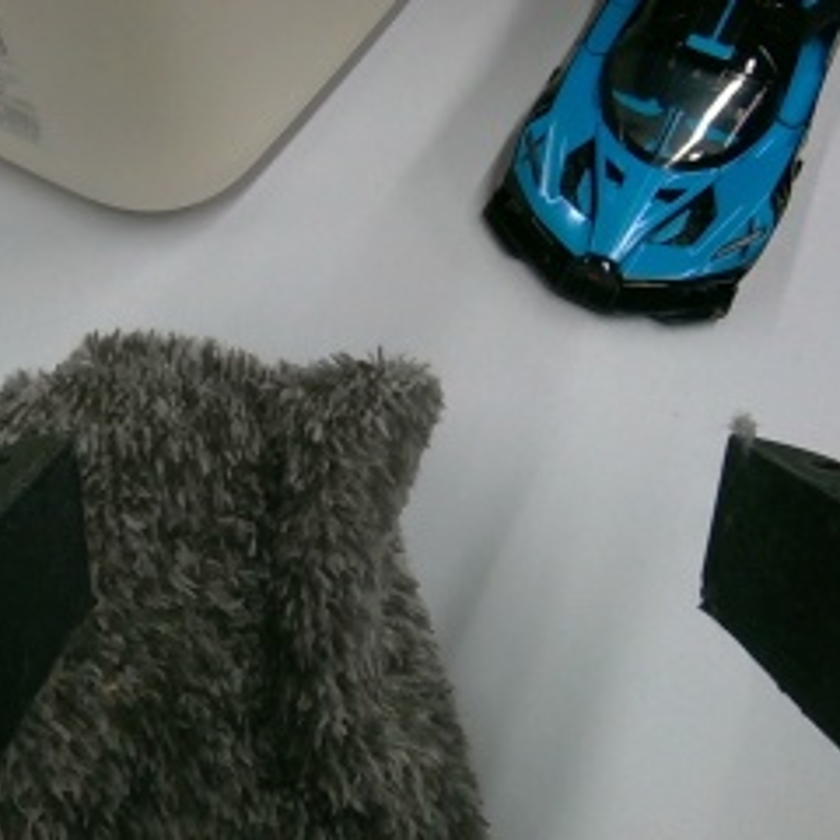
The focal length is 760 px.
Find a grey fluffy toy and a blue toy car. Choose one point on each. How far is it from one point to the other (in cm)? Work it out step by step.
Grey fluffy toy: at (243, 715), depth ≈ 13.1 cm
Blue toy car: at (635, 204), depth ≈ 18.7 cm
Gap across the image ≈ 13.8 cm
Depth gap = 18.7 - 13.1 = 5.6 cm
Straight-line distance = √(gap across the image² + depth gap²) = √(13.8² + 5.6²) = 14.9 cm
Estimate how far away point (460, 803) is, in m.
0.122
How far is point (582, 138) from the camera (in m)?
0.194
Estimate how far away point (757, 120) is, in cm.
19.3
